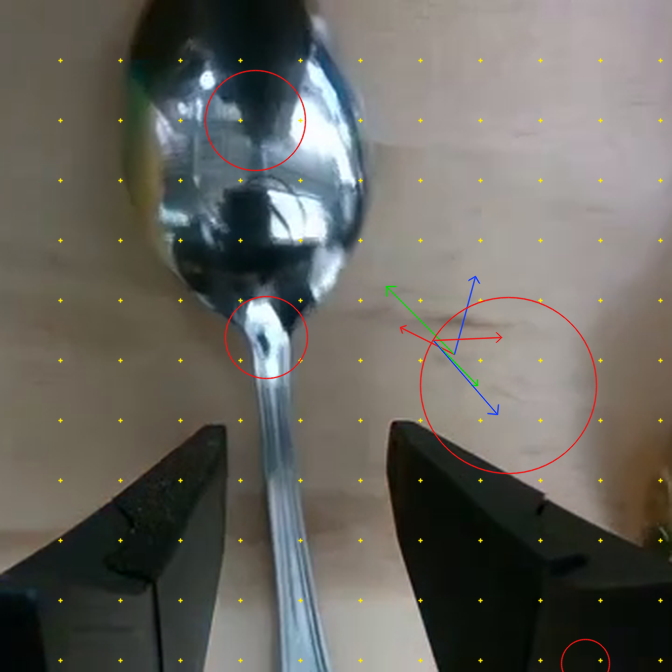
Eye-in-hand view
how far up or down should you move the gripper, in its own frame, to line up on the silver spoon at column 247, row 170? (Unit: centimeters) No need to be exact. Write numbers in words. Up five centimetres
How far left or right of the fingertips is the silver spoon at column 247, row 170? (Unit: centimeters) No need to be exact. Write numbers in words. Left one centimetre
